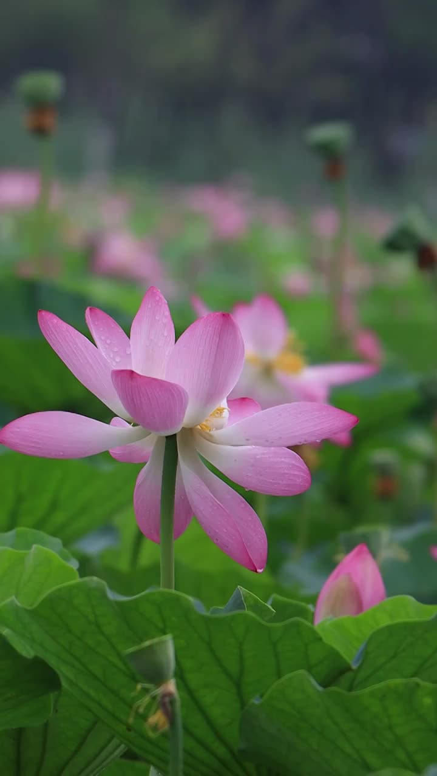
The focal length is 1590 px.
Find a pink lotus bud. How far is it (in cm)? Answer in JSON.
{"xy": [351, 587], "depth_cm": 126.0}
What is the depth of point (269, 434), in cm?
115.1
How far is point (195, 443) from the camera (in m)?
1.168
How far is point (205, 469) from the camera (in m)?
1.166
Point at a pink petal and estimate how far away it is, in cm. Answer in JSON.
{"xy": [286, 426], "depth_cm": 114.9}
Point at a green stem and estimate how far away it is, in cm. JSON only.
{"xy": [339, 262], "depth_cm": 285.3}
